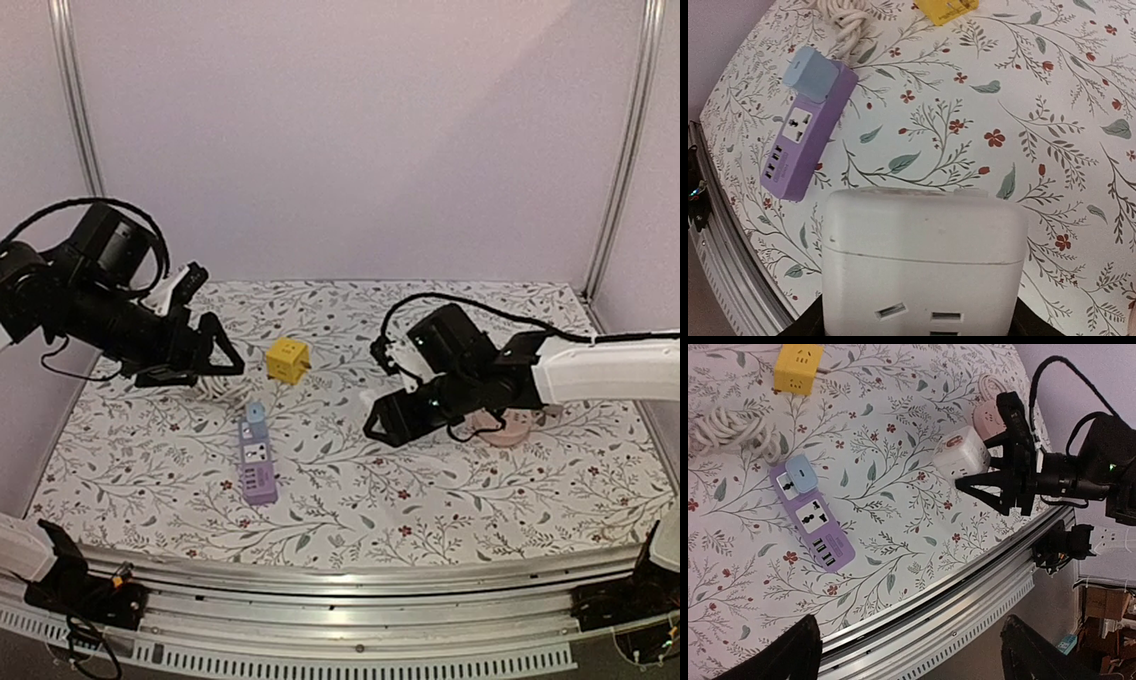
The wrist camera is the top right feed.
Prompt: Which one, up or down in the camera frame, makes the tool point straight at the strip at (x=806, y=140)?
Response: Nudge it up.

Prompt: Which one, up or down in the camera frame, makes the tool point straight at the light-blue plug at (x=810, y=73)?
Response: Nudge it up.

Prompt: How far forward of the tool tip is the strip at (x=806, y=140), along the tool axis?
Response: 14.9 cm along the approach axis.

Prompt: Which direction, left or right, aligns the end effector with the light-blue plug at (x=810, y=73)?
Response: Left!

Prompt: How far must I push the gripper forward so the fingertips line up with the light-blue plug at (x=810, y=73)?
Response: About 14.7 cm.

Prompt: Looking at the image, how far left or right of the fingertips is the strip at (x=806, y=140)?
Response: Should be 10.6 cm to the left.

